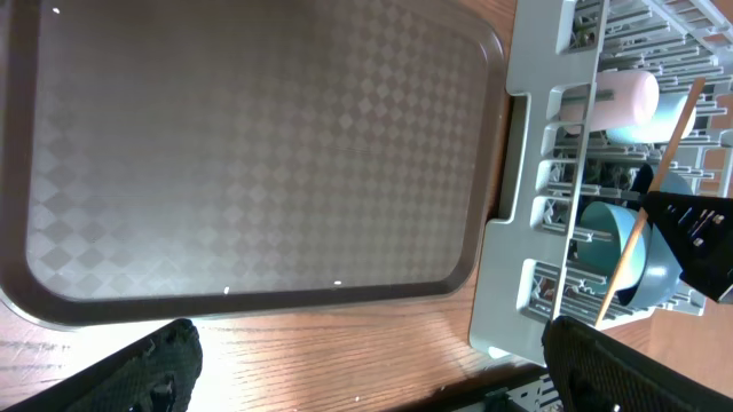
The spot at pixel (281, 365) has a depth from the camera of 332 mm.
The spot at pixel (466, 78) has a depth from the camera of 402 mm.
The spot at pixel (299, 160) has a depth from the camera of 314 mm.
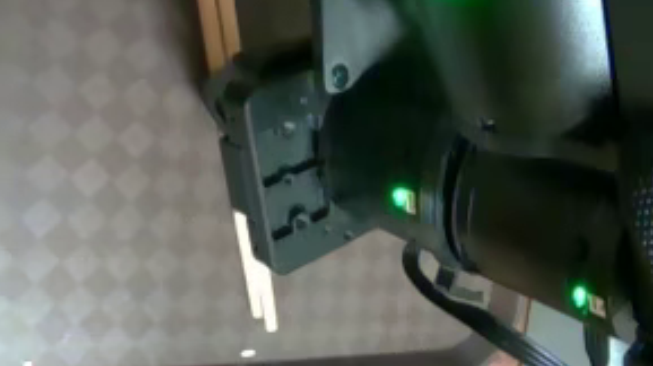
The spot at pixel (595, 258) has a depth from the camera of 160 mm.
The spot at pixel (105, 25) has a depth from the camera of 294 mm.
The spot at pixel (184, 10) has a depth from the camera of 311 mm.
